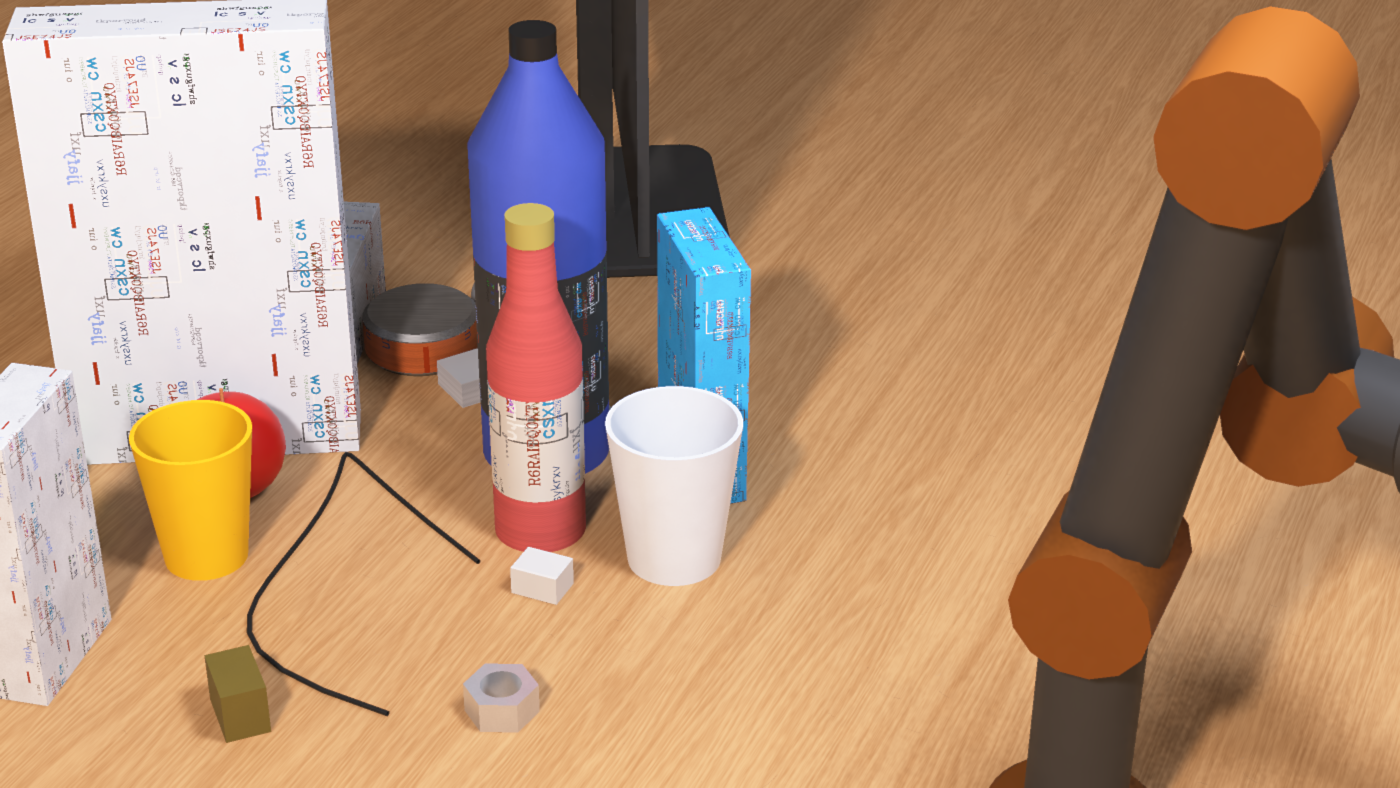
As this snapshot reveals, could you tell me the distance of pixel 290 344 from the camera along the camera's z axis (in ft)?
5.114

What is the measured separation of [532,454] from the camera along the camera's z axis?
146.7 cm

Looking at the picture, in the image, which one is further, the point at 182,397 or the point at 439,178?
the point at 439,178

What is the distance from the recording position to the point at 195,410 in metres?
1.484

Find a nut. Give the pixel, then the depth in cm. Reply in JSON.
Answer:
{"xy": [501, 697], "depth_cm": 138.1}

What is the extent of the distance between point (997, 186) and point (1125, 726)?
0.846m

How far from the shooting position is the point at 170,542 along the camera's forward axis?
1465 mm

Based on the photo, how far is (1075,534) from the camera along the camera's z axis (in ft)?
3.732

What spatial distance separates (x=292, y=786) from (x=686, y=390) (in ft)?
1.174

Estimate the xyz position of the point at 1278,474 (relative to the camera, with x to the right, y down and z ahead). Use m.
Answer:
(0.291, 0.041, 1.170)

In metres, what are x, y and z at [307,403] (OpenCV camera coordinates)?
(-0.268, 0.006, 1.584)

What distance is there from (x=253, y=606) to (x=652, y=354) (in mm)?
400

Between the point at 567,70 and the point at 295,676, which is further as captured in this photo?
the point at 567,70

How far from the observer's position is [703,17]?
2.276m

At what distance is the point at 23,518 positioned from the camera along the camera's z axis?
131.2 cm

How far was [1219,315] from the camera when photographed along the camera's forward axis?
1046mm

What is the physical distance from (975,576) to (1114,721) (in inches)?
12.11

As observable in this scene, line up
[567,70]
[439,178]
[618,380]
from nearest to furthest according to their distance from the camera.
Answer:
[618,380], [439,178], [567,70]
